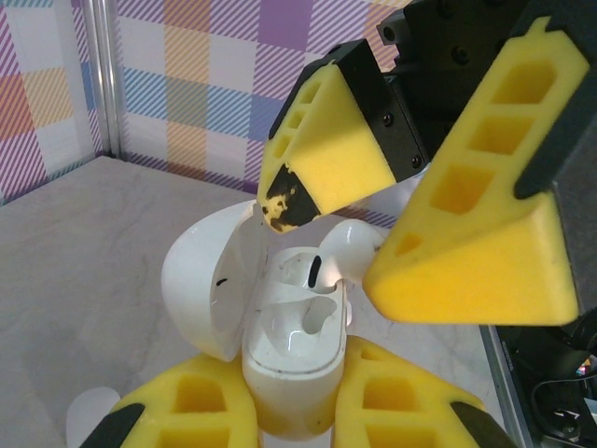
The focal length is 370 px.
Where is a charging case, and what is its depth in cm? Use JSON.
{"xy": [235, 301], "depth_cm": 7.3}
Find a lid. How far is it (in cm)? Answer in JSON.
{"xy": [215, 263], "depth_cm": 6.6}
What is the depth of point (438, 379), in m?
0.068
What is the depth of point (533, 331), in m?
0.412
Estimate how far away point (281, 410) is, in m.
0.066
